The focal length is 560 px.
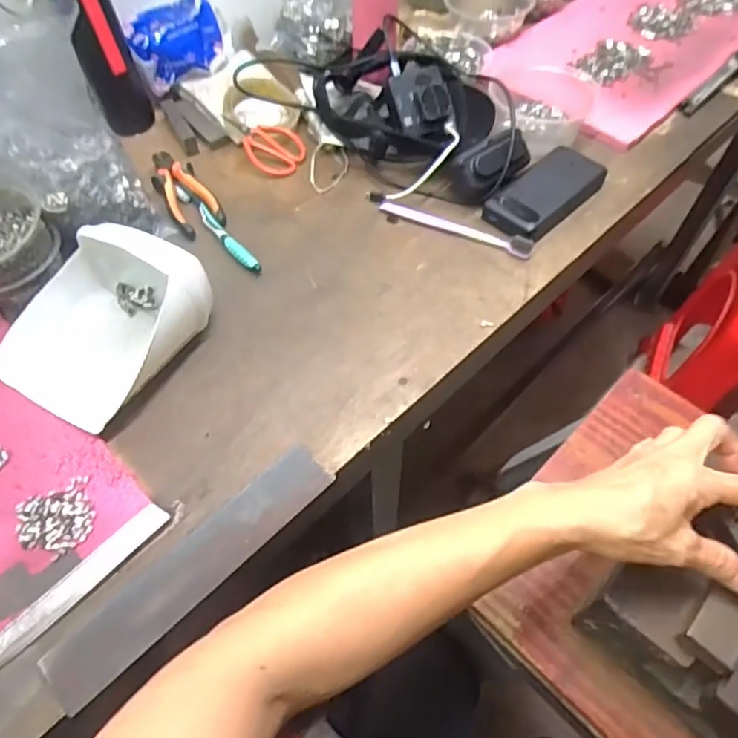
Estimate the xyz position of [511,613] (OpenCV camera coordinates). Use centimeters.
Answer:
(11.6, 19.9, 45.5)

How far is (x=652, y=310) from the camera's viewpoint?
4.780 feet

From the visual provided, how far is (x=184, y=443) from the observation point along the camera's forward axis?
502mm

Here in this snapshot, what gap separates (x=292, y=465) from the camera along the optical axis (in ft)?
1.597

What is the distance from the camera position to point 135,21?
713 millimetres

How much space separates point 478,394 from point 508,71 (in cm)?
64.1

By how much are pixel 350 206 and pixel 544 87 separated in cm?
32.1

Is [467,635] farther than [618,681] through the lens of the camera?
Yes

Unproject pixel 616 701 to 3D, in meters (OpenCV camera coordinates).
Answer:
(0.184, 0.248, 0.415)

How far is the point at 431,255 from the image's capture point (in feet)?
2.059

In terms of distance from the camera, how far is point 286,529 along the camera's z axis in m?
0.461

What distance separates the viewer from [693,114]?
764mm

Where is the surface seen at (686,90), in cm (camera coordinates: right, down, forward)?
(43.7, -38.4, 77.0)

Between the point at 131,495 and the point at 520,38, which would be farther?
the point at 520,38

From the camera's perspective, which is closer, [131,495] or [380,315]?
[131,495]

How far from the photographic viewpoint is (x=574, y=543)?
337 mm

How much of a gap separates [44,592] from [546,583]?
0.397 meters

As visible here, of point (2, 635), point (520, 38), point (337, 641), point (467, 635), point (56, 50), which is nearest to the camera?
point (337, 641)

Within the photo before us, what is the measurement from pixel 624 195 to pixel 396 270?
0.996ft

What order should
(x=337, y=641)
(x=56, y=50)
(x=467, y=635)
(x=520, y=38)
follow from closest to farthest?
(x=337, y=641) → (x=467, y=635) → (x=56, y=50) → (x=520, y=38)

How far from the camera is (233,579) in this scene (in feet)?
1.443

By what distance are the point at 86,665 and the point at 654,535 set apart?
401mm

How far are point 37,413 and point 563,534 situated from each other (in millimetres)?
448
